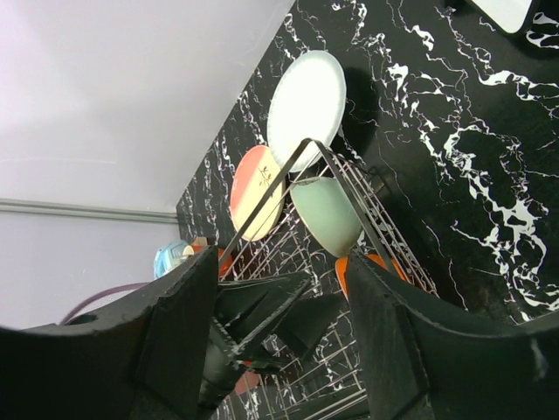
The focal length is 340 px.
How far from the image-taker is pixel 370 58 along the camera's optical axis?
528mm

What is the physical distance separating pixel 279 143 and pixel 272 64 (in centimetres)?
23.0

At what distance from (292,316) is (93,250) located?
861mm

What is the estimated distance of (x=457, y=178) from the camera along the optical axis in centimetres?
40.3

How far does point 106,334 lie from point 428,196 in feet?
1.41

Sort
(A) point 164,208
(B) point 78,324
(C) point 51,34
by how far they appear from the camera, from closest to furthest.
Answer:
(B) point 78,324 → (C) point 51,34 → (A) point 164,208

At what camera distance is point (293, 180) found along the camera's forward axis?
0.66 metres

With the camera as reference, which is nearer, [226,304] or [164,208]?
[226,304]

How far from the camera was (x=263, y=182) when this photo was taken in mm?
734

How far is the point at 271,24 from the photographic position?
74.3cm

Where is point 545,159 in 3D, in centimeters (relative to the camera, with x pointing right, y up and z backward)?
(25.8, 5.3, -33.3)

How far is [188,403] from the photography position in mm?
106

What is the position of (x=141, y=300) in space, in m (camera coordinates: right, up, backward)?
(-0.037, -0.023, -0.090)

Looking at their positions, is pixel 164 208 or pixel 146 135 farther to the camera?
pixel 164 208

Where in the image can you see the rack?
(383,236)

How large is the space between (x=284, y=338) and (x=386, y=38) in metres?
0.44

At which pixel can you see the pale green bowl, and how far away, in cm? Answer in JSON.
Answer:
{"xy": [327, 210], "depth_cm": 41.0}

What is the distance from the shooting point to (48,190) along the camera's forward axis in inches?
37.58

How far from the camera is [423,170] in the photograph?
0.44 meters
